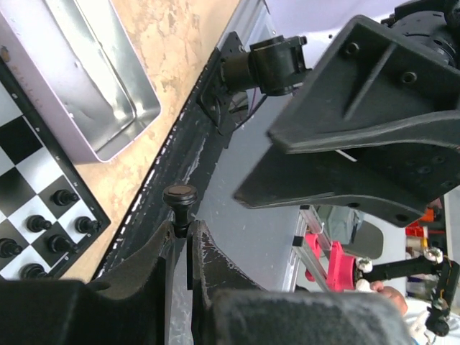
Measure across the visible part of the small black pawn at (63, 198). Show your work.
Actual span: about 2.3 cm
Edges: (52, 198), (78, 198)
Span in pixels = 78 - 52 = 26 px
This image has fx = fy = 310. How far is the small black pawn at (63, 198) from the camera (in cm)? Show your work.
Depth = focal length * actual span / span in pixels = 310 * 2.3 / 26 = 27.4 cm
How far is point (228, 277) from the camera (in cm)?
8.0
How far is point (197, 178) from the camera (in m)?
0.487
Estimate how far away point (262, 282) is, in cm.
65.4
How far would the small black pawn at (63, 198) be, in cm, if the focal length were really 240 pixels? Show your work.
Depth = focal length * actual span / span in pixels = 240 * 2.3 / 26 = 21.2 cm
